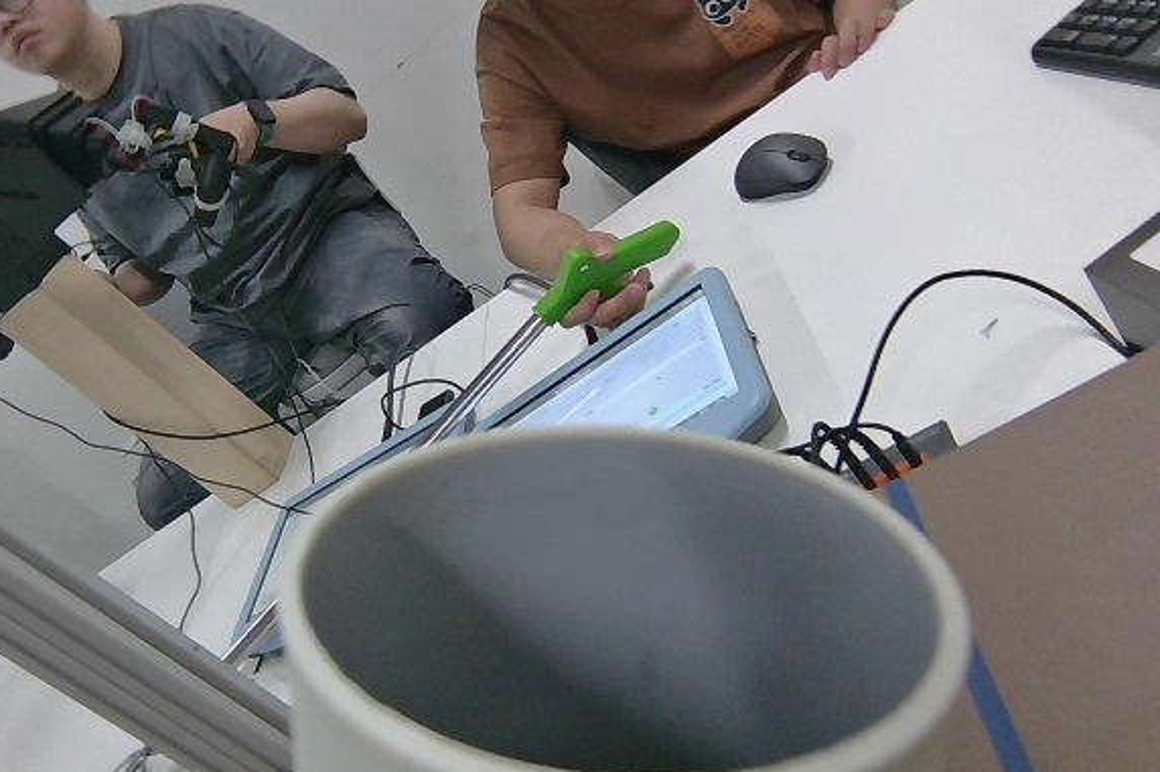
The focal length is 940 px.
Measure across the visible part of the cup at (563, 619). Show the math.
Real span ≈ 8.0 cm
Edges: (282, 619), (966, 619)
Span in the image = 966 − 282 = 684 px
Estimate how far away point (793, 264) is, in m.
0.825
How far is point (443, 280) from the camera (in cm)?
138.2
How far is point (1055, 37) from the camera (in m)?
0.766
